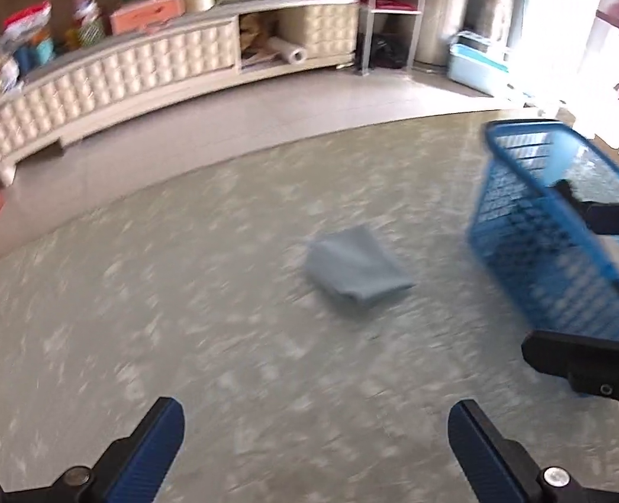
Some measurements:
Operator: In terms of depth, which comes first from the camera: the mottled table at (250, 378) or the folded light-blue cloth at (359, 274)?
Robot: The mottled table.
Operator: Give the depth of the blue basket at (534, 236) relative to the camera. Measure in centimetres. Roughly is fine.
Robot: 26 cm.
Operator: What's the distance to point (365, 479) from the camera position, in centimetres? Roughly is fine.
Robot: 22 cm.
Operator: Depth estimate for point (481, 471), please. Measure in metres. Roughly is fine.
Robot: 0.08 m.
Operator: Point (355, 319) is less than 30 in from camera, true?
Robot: Yes.
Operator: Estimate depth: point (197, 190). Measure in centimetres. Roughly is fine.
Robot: 41 cm.
